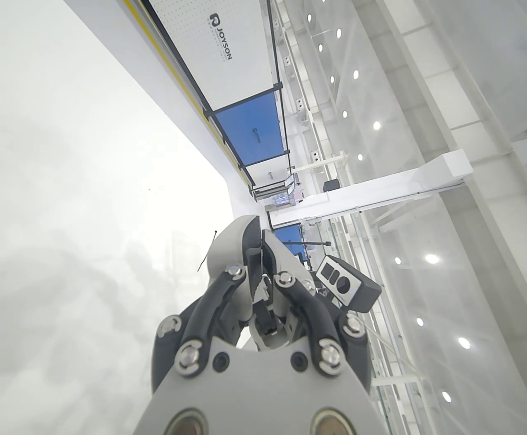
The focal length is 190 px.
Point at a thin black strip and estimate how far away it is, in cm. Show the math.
Pixel: (277, 86)
Endpoints: (205, 115), (282, 84)
Size in pixels = √((282 − 205)² + (115 − 84)²) = 83 px
Physical size ≈ 98.6 cm
Depth = focal length × physical size / size in pixels = 190 × 98.6 / 83 = 225.7 cm
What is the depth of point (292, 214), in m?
3.77
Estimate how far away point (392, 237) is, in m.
3.98
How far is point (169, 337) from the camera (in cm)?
7.1
